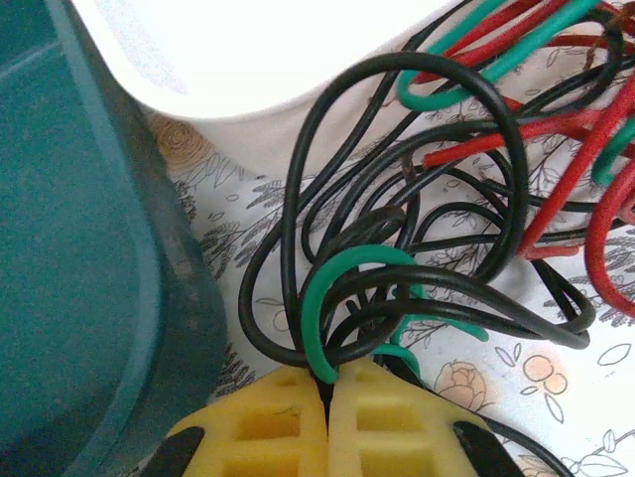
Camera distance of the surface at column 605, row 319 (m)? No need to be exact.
around 0.12 m
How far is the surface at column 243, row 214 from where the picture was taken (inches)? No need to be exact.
around 6 in
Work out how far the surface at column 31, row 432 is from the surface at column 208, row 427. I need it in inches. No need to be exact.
around 5 in
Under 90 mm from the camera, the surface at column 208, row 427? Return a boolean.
true
